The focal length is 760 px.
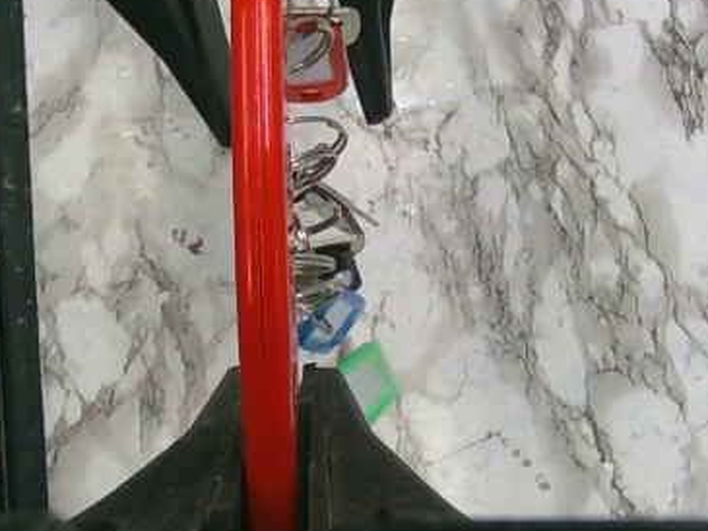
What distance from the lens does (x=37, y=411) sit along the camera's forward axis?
1.373ft

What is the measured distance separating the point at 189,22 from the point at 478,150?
0.835ft

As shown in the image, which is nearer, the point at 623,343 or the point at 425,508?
the point at 425,508

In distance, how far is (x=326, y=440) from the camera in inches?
4.00

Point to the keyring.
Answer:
(258, 165)

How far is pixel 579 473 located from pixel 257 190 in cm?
37.4

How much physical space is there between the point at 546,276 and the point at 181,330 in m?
0.206

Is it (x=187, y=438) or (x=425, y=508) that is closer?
(x=425, y=508)

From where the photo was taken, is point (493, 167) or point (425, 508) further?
point (493, 167)

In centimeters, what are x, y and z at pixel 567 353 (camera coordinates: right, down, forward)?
(11.7, 4.9, 42.4)

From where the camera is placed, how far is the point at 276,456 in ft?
0.300

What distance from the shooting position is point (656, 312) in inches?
16.79

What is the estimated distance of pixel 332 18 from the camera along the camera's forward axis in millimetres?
173

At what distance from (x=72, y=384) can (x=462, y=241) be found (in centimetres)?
23.3

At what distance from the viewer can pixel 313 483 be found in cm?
8.8

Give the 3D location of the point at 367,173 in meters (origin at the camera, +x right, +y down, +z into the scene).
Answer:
(0.007, -0.052, 0.433)

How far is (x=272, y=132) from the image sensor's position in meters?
0.089

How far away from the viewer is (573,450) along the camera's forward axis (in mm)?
418
